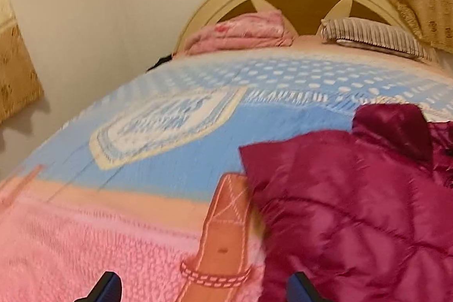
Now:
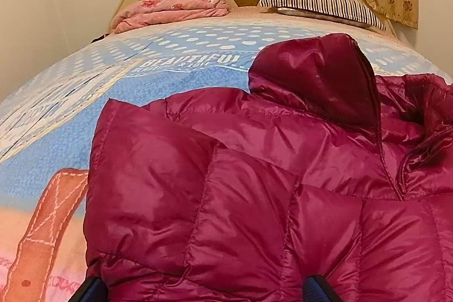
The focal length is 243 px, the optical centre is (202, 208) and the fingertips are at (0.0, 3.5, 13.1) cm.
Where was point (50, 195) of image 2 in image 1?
[225, 190]
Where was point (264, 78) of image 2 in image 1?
[364, 126]
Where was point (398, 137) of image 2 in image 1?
[443, 167]
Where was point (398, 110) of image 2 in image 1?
[443, 147]
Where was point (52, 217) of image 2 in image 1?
[233, 205]
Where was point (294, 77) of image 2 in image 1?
[384, 128]
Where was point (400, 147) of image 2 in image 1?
[444, 173]
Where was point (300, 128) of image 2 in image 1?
[391, 162]
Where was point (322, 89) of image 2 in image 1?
[401, 137]
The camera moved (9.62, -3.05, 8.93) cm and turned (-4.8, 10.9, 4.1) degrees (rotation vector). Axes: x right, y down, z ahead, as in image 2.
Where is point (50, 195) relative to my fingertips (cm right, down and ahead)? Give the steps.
Same point in image 1: (225, 190)
Lens distortion: too large to triangulate
Depth ≈ 17.2 cm
Right of the camera ≈ -12.5 cm
Down from the camera ≈ -1.1 cm
From the fingertips = (right, down, depth) − fingertips = (-12.5, -1.1, 17.2) − (0.0, 3.5, 13.1) = (-12.5, -4.6, 4.1) cm
If I closed now, would that point be between the fingertips? no
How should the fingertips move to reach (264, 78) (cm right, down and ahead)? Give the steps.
Same point in image 1: (364, 126)
Lens distortion: too large to triangulate
Depth ≈ 17.7 cm
Right of the camera ≈ 5.2 cm
Down from the camera ≈ -10.9 cm
From the fingertips = (right, down, depth) − fingertips = (5.2, -10.9, 17.7) − (0.0, 3.5, 13.1) = (5.2, -14.4, 4.6) cm
If I closed now, would that point be between the fingertips? no
